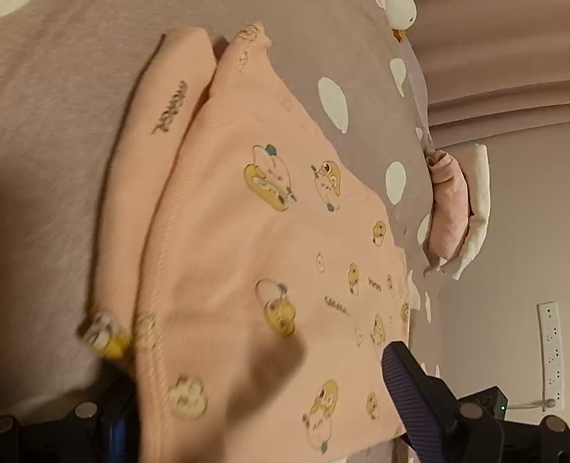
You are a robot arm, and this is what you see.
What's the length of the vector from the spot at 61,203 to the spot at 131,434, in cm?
7.3 centimeters

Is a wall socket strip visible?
Yep

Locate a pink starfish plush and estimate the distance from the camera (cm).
Not found

